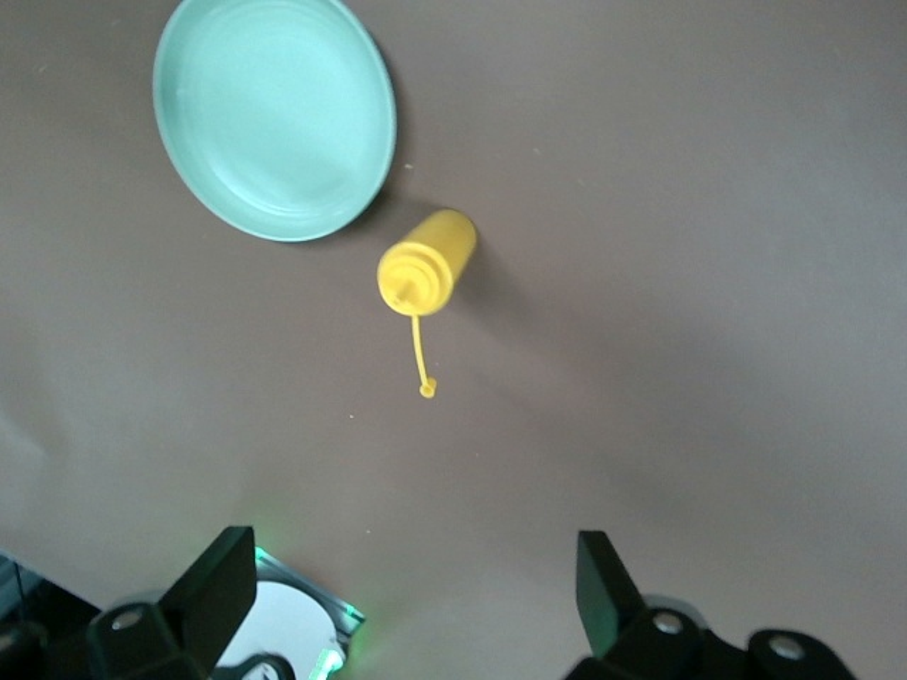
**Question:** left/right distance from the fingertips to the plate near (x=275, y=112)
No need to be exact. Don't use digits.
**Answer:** Left by fourteen centimetres.

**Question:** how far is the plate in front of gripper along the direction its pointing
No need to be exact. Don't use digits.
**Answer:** Thirty-one centimetres.

